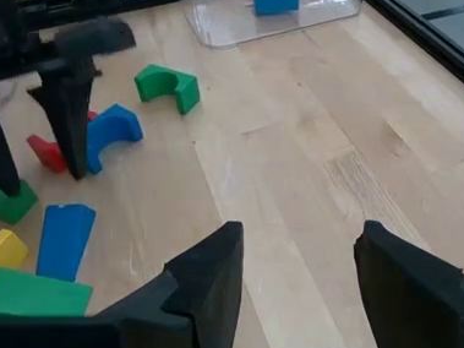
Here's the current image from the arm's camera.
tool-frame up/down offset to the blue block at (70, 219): down: 0.090 m
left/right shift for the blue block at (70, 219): left: 0.164 m
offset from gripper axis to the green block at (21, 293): left: 0.178 m and down: 0.118 m
